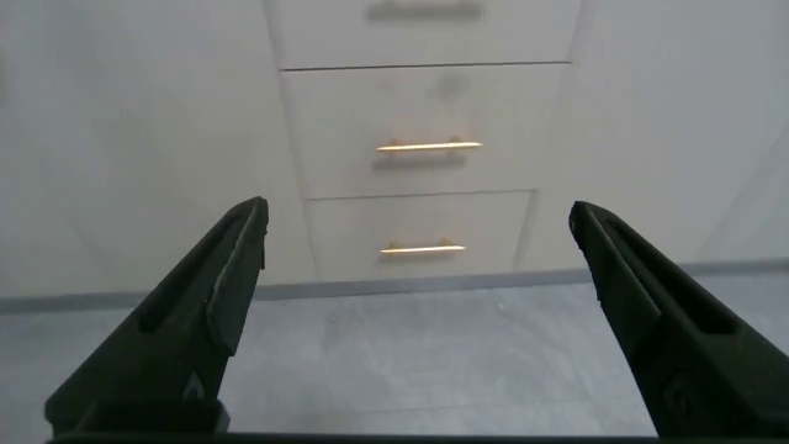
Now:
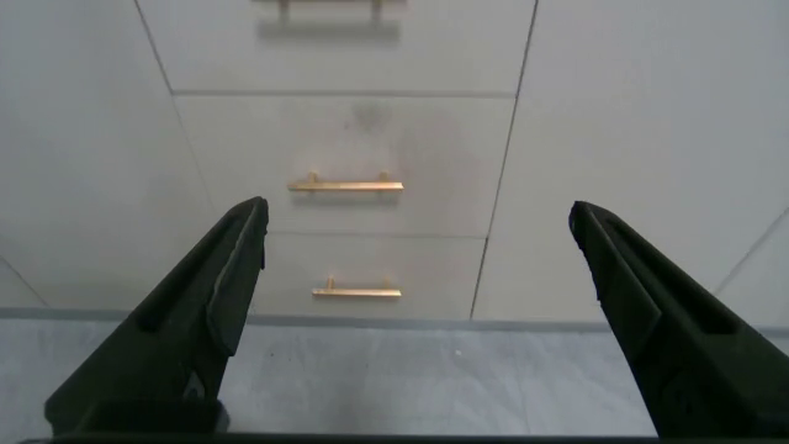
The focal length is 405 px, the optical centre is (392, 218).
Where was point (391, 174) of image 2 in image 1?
[462, 136]
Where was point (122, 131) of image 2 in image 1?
[235, 106]
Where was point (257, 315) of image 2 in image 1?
[320, 282]
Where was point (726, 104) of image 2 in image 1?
[729, 62]
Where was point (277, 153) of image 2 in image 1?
[368, 121]
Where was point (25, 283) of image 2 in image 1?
[105, 266]
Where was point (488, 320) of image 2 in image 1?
[526, 274]
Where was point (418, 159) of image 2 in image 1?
[485, 121]
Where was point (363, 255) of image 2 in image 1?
[426, 215]
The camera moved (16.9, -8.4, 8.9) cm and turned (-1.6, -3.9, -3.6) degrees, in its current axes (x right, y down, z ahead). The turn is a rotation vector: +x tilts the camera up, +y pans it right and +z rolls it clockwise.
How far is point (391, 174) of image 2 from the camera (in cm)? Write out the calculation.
Same point in image 1: (462, 136)
Lens distortion: small
With the camera's turn undone = (462, 136) rotated by (1.6, 3.9, 3.6) degrees = (497, 128)
Shift in x = 497 - 391 = 106 px
Pixels from centre = 497 - 392 = 105 px
Depth = (focal length × move right - pixels from centre × move ahead) / shift = (405 × 16.9 - 105 × 8.9) / 106 = (6844.5 - 934.5) / 106 = 5910 / 106 = 55.8 cm
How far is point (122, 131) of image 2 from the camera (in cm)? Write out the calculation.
Same point in image 1: (235, 106)
Lens distortion: small
With the camera's turn undone = (235, 106) rotated by (1.6, 3.9, 3.6) degrees = (272, 88)
Shift in x = 272 - 122 = 150 px
Pixels from centre = 272 - 392 = -120 px
Depth = (focal length × move right - pixels from centre × move ahead) / shift = (405 × 16.9 - (-120) × 8.9) / 150 = (6844.5 - (-1068)) / 150 = 7912.5 / 150 = 52.8 cm
